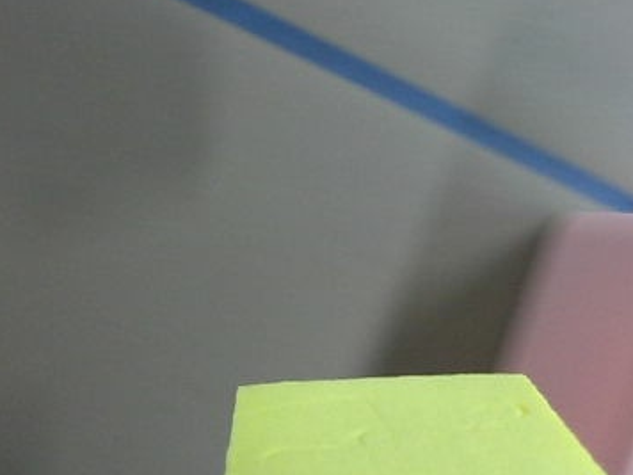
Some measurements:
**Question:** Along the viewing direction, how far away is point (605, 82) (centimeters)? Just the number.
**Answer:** 36.3

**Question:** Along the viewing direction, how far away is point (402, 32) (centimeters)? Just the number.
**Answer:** 32.8

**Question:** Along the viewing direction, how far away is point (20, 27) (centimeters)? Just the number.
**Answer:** 28.2

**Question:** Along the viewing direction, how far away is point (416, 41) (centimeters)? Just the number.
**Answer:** 33.0

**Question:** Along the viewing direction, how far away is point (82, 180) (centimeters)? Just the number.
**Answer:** 29.6

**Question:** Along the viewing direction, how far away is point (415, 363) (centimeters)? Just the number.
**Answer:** 34.9

